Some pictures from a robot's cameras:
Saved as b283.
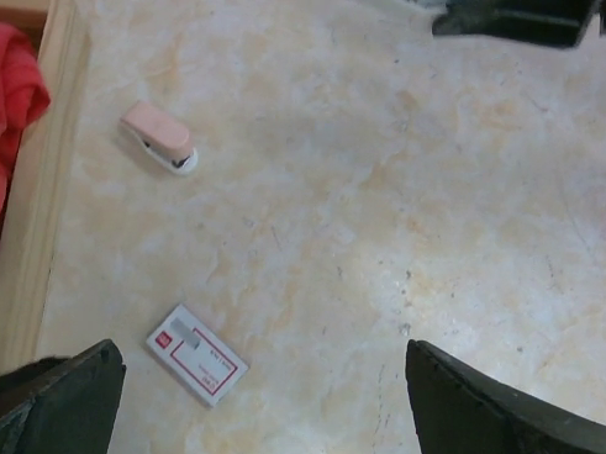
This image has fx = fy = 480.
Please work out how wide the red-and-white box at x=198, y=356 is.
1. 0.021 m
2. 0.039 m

2

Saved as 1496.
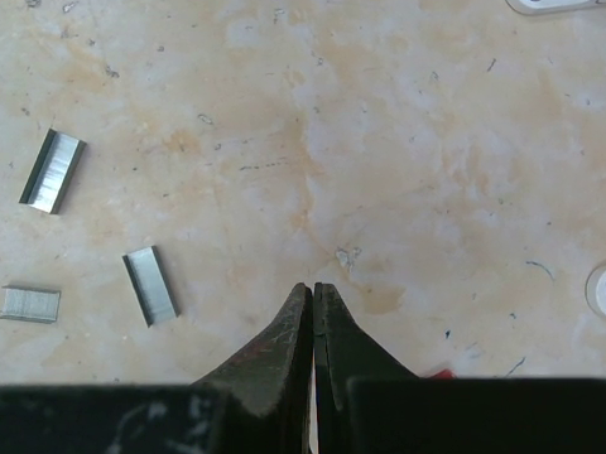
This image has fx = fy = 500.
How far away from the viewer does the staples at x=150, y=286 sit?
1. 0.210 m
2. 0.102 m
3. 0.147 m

1

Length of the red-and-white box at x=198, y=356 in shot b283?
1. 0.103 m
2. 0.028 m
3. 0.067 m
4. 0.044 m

3

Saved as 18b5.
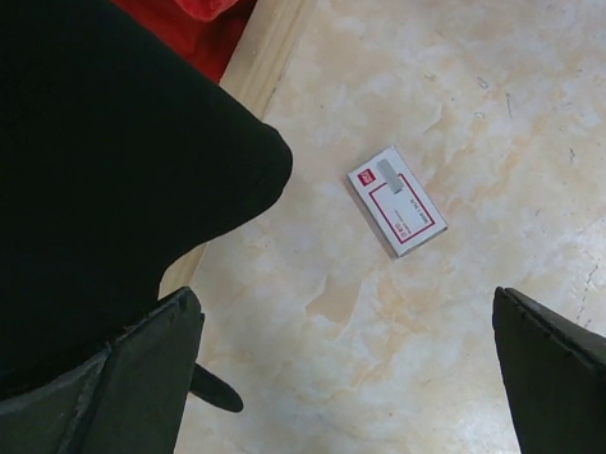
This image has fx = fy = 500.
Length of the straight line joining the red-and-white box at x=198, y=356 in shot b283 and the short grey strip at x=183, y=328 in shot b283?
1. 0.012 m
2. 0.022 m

2

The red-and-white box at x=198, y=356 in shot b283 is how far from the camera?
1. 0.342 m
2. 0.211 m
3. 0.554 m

1

